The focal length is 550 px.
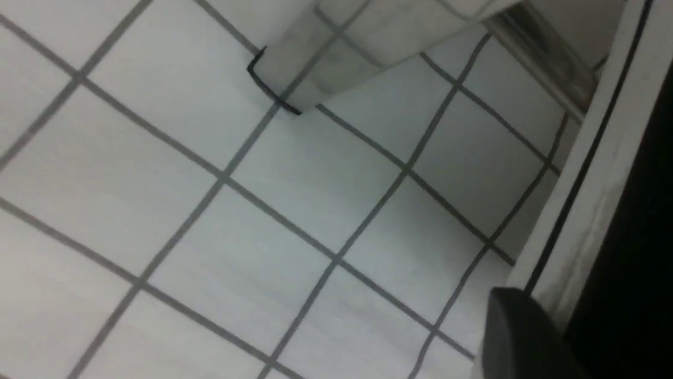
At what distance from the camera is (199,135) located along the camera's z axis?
0.173 meters

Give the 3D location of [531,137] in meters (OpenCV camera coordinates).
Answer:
(0.079, -0.021, 0.222)

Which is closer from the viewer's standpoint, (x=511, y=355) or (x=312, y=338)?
(x=511, y=355)

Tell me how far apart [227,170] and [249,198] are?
11mm

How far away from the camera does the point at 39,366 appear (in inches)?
6.14

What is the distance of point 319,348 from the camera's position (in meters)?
0.188

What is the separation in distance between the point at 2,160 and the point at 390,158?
0.392 ft

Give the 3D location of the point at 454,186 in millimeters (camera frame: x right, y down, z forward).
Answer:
(45, -1, 209)

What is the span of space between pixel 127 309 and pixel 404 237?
9.6cm

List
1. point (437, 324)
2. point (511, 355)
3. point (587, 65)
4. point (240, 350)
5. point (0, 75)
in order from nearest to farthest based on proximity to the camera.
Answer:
point (511, 355) < point (0, 75) < point (240, 350) < point (437, 324) < point (587, 65)

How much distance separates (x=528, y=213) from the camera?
222mm

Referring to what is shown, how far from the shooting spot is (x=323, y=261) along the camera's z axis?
0.618 feet

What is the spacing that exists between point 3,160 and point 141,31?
0.053 metres

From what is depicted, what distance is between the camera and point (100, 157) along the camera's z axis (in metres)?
0.162

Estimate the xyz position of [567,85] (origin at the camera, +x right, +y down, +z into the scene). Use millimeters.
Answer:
(95, -43, 226)

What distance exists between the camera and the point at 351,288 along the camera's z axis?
192 mm

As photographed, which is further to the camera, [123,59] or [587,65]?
[587,65]

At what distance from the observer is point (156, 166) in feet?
0.550

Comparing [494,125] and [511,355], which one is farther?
[494,125]

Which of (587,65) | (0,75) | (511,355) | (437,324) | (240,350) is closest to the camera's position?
(511,355)

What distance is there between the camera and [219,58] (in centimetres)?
17.5

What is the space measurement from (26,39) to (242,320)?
0.338ft

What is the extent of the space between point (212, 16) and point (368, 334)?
119 millimetres
